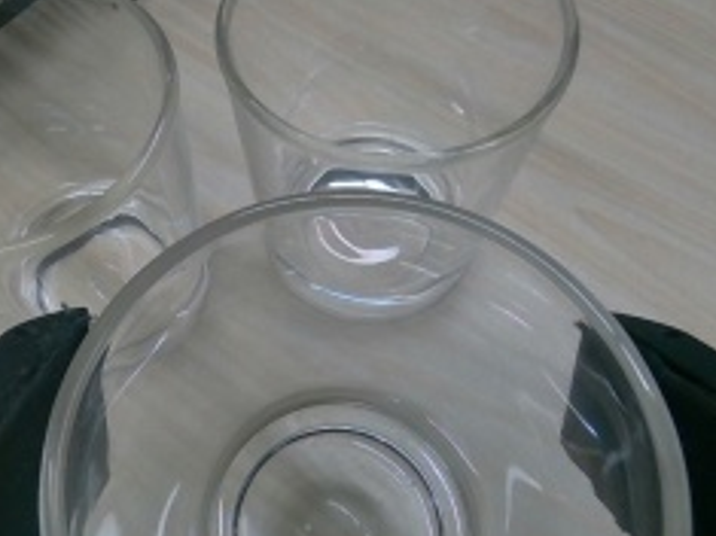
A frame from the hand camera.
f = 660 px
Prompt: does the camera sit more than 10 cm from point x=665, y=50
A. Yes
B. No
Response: A. Yes

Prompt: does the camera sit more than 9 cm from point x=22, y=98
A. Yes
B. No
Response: A. Yes

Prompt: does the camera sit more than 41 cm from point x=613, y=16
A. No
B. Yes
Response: A. No

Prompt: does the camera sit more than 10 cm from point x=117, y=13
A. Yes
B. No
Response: A. Yes

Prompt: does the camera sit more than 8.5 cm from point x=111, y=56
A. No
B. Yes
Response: B. Yes

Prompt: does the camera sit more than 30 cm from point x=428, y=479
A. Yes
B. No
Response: B. No

